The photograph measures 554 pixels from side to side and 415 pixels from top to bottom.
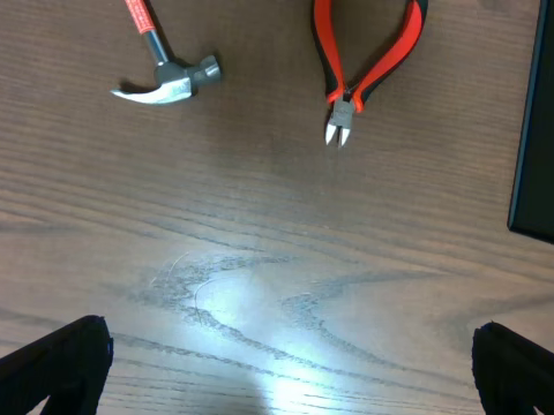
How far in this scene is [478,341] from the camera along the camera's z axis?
92 millimetres

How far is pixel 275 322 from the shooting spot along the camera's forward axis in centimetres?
25.9

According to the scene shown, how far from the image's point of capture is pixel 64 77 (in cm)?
23.9

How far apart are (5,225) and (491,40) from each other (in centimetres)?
34.0

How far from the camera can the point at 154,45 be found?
0.749 ft

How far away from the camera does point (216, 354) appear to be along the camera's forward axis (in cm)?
26.1

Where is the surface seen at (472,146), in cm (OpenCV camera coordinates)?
(13.3, -4.1, 24.8)

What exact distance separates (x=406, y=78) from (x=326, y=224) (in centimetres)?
11.0

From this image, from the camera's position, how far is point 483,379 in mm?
88

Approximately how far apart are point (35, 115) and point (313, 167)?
17.9 centimetres

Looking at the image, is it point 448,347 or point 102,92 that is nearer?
point 102,92

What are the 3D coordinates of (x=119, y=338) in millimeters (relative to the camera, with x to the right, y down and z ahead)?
(-107, 89, 258)

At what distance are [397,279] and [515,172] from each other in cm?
11.0

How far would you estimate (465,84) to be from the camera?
244 millimetres

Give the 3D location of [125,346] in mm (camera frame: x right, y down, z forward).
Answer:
(-103, 95, 259)

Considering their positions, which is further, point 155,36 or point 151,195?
point 151,195

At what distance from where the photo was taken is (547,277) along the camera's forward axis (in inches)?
10.21

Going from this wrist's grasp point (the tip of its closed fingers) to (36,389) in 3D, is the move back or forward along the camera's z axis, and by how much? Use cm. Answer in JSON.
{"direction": "back", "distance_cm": 2.4}

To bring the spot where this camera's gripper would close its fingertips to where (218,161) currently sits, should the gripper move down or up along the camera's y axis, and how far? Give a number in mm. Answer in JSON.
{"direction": "up", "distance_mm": 64}

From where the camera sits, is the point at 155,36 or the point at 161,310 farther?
the point at 161,310

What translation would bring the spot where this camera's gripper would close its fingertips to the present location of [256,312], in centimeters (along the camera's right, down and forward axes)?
(-1.7, 3.9, 16.3)

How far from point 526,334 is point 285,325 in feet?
0.583

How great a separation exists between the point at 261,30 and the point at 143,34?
0.071 meters

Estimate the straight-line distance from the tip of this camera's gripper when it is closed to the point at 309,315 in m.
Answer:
0.170

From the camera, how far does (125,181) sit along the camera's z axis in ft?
0.809
